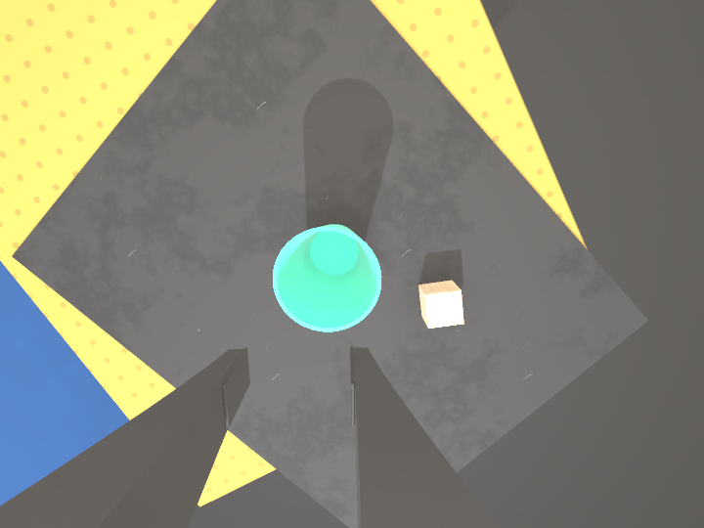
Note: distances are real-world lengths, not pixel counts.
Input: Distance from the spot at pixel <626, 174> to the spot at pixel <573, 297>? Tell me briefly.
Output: Best guess: 115.2 cm.
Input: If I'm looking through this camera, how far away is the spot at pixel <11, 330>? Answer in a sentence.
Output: It's roughly 55.2 cm from the lens.
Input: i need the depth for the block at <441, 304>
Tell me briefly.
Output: Estimated at 34.5 cm.
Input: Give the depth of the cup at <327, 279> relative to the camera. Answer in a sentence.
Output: It's about 35.7 cm away.
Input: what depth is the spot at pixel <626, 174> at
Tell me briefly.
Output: Around 123.1 cm.
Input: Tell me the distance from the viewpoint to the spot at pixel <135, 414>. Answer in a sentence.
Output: Its depth is about 41.5 cm.
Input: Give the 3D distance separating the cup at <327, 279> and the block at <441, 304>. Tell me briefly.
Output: approx 11.3 cm
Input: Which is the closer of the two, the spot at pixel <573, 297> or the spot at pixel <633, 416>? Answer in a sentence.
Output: The spot at pixel <573, 297> sits closer.
